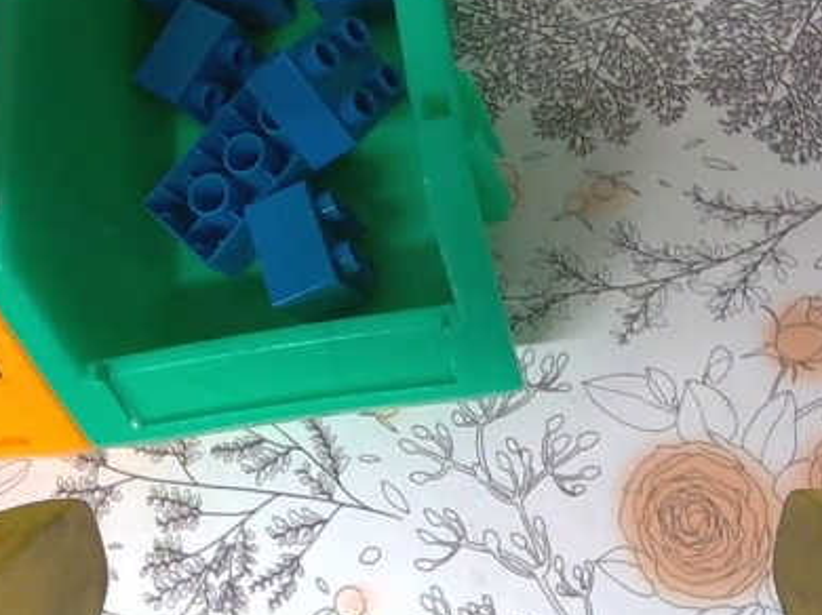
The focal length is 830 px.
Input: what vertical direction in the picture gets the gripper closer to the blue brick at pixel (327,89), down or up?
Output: Up.
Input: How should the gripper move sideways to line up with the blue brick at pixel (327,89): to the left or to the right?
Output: Left.
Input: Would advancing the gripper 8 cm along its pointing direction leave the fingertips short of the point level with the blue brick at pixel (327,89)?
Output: Yes.
